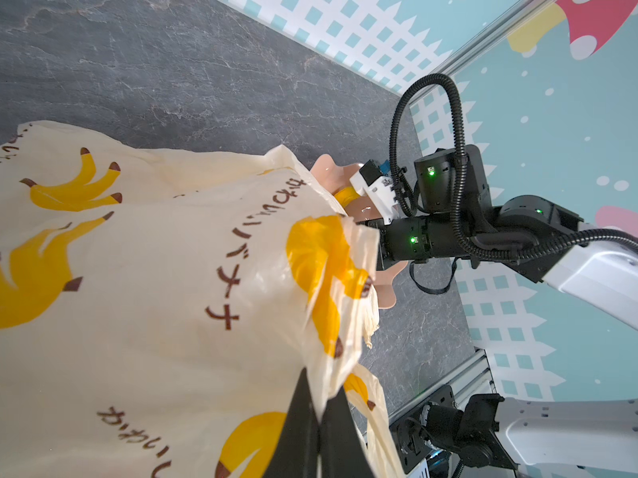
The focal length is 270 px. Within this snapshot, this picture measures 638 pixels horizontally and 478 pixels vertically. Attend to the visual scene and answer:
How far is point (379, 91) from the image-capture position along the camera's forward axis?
2.389 feet

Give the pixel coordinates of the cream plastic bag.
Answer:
[137,269]

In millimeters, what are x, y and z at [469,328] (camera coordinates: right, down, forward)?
(412, 227, 743)

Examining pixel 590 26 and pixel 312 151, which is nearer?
pixel 312 151

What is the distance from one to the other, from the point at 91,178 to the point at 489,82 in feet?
2.83

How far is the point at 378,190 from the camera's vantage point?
15.33 inches

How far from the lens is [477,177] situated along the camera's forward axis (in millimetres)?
283

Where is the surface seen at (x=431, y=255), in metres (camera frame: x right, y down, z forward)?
(0.144, 0.019, 0.345)

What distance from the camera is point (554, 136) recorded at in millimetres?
595

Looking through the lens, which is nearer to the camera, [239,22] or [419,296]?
[239,22]

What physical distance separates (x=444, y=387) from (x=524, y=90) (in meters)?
0.67

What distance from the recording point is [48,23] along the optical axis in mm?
295

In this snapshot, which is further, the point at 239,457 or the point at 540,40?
the point at 540,40

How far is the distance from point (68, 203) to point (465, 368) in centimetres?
75.2

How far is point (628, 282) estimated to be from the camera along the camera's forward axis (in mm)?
233

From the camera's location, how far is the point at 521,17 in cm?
62.4

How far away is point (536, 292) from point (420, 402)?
14.73 inches

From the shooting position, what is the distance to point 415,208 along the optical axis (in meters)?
0.35
